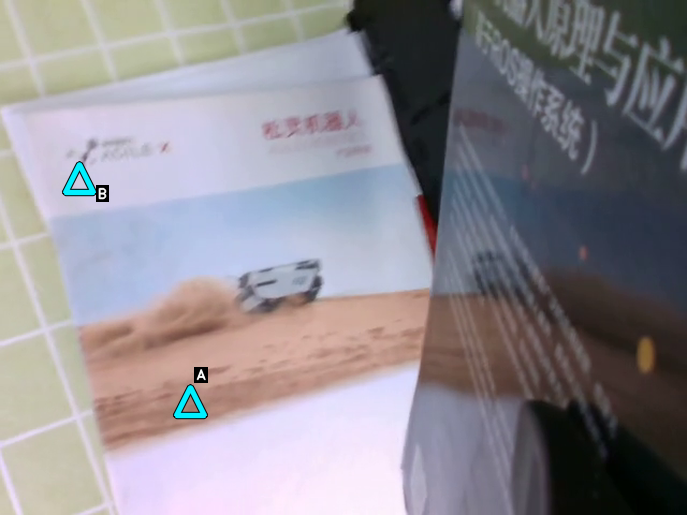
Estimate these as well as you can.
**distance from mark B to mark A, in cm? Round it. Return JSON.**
{"estimate_cm": 14}

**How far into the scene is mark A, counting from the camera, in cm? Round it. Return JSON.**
{"estimate_cm": 36}

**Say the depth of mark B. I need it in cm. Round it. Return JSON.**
{"estimate_cm": 36}

